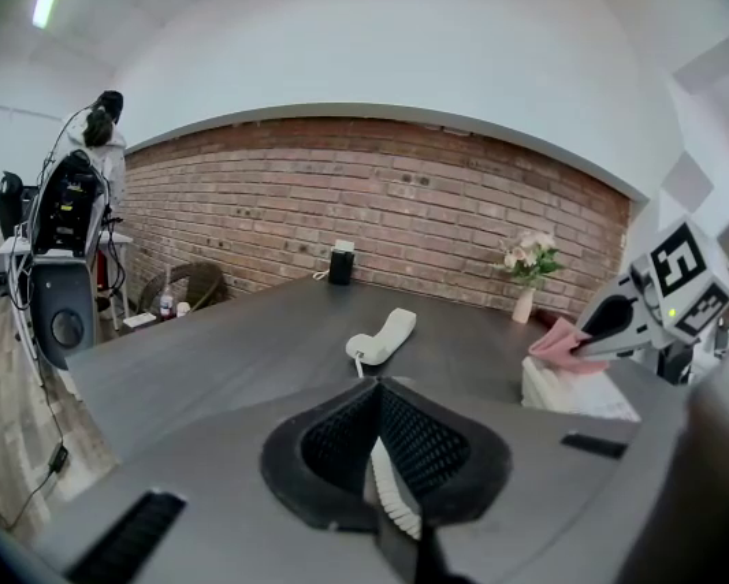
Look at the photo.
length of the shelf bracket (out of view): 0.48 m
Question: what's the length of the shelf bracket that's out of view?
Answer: 0.48 m

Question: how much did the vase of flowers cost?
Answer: can't tell from the photo

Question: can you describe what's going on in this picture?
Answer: a gripper reaches over a dark table with a white telephone handset on it, while another gripper on the right holds a pink cloth near a vase of flowers and a person stands in the background on the left.

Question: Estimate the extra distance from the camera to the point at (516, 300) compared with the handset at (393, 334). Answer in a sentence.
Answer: From the camera, the point at (516, 300) is more distant than the handset at (393, 334) by 36.0 centimetres.

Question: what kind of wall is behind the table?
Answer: it's a brick wall with a plain white section above it.

